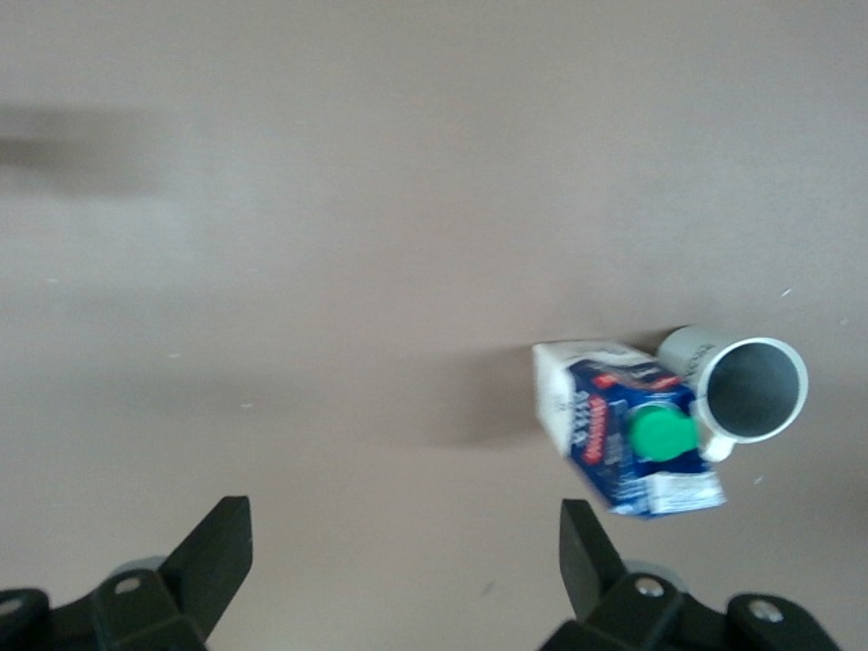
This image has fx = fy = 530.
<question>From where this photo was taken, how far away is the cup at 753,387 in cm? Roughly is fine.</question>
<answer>45 centimeters</answer>
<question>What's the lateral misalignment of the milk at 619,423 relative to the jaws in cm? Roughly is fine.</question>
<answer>12 centimeters to the right</answer>
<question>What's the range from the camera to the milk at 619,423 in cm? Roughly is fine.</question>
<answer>31 centimeters</answer>
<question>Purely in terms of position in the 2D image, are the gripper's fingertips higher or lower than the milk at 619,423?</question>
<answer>lower</answer>
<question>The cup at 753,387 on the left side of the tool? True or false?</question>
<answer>false</answer>
